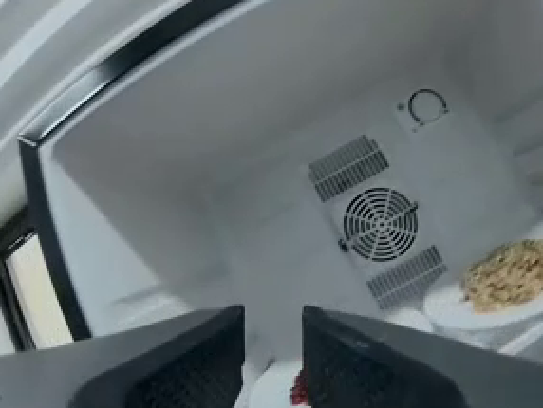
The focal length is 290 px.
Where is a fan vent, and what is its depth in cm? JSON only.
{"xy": [380, 219], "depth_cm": 30.5}
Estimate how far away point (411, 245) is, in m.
0.30
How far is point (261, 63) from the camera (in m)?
0.19
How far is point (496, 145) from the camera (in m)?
0.29
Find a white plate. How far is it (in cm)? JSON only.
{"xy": [449, 306], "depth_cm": 20.5}
